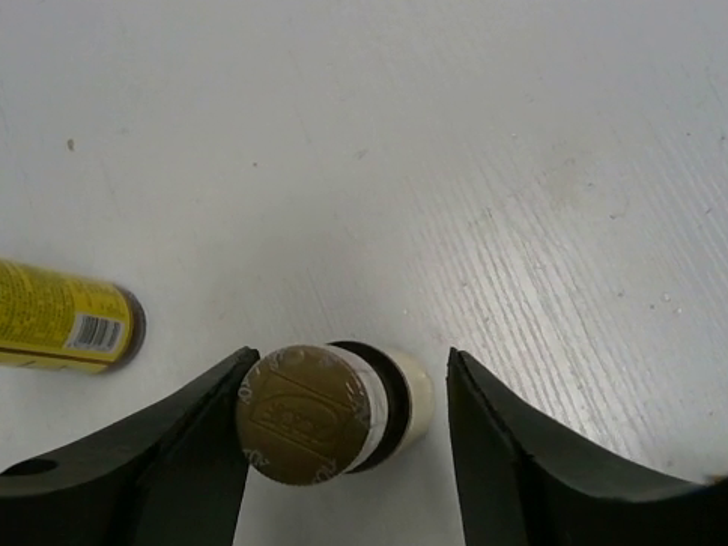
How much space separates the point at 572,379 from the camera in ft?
0.824

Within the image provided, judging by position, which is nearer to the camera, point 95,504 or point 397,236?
point 95,504

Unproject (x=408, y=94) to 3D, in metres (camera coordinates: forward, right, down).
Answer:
(0.288, 0.022, -0.086)

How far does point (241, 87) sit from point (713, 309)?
24.5 cm

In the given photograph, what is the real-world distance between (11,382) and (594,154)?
11.86 inches

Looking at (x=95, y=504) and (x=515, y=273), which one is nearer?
(x=95, y=504)

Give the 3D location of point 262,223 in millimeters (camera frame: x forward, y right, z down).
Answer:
(287, -49, -24)

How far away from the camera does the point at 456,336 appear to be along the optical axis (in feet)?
0.861

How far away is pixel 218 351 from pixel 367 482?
0.301 feet

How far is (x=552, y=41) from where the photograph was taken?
0.282 meters

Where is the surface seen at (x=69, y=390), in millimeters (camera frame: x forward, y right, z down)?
(286, -143, 57)

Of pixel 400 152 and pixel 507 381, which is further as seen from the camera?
pixel 400 152

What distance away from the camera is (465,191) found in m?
0.274

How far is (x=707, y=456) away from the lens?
0.777 ft

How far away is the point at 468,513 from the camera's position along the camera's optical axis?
12.0 cm

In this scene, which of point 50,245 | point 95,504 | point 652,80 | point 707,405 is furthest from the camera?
point 50,245

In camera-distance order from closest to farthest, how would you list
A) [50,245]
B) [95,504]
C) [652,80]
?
[95,504] → [652,80] → [50,245]

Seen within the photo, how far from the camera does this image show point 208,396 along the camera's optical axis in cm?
11.1

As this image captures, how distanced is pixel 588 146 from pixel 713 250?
7.1 centimetres

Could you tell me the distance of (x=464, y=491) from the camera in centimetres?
12.8

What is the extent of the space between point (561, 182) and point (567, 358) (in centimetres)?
8.0

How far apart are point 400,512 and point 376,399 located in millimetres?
140

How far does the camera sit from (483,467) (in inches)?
4.16
